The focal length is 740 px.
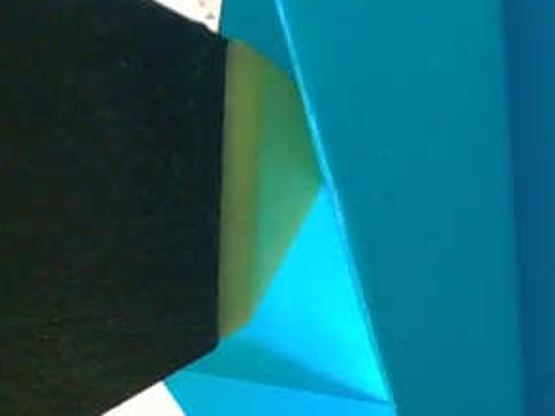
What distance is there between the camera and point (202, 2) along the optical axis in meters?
0.176

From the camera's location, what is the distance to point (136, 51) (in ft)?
0.255

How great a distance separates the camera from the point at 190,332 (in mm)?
90

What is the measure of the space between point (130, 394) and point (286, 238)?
0.095 ft

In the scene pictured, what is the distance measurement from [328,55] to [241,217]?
0.094 ft

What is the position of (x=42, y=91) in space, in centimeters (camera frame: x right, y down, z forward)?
(-2.1, -1.0, 7.3)

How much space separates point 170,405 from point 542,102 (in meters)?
0.130

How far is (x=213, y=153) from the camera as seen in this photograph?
8.5 centimetres

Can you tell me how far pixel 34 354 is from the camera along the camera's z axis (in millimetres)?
79

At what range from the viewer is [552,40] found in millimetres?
104

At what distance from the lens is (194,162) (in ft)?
0.277

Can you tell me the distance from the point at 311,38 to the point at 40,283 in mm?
36

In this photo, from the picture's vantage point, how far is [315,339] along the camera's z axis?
0.138 meters

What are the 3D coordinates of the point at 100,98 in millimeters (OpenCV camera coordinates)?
(-17, -10, 77)

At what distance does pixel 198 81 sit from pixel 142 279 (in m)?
0.022

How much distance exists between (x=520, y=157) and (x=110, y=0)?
62 millimetres

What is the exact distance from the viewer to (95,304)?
8.1cm

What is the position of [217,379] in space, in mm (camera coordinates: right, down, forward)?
(-12, 34, 149)
